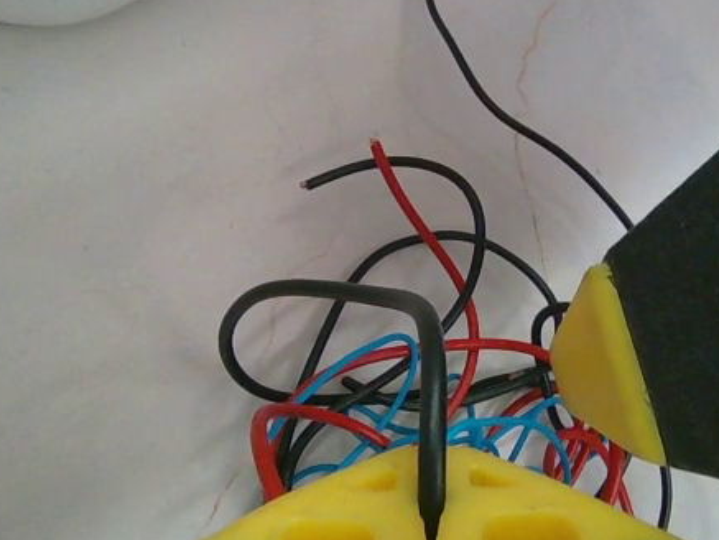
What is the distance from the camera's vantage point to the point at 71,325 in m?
0.170

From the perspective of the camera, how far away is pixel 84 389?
6.57 inches

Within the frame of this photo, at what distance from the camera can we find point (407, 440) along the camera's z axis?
0.189 metres

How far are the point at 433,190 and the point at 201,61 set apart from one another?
87 millimetres

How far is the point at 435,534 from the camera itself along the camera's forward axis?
0.224ft

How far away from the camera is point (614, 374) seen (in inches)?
4.18

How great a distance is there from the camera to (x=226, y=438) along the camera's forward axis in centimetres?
17.6

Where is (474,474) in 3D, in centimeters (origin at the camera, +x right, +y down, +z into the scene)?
(1.5, 2.6, 8.2)

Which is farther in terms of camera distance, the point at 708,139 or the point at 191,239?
the point at 708,139

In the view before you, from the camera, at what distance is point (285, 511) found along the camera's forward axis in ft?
0.244

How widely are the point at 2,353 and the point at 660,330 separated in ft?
0.482

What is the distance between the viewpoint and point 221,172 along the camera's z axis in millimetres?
198

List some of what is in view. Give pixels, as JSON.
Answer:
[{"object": "black cable", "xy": [438, 376]}]

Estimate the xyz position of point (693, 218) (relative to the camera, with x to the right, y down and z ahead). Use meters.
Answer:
(0.052, -0.008, 0.096)

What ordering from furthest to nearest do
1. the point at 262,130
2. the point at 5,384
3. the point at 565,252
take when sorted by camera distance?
the point at 565,252 → the point at 262,130 → the point at 5,384

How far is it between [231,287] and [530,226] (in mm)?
115

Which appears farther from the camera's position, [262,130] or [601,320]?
[262,130]

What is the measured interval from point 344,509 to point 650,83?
293 mm
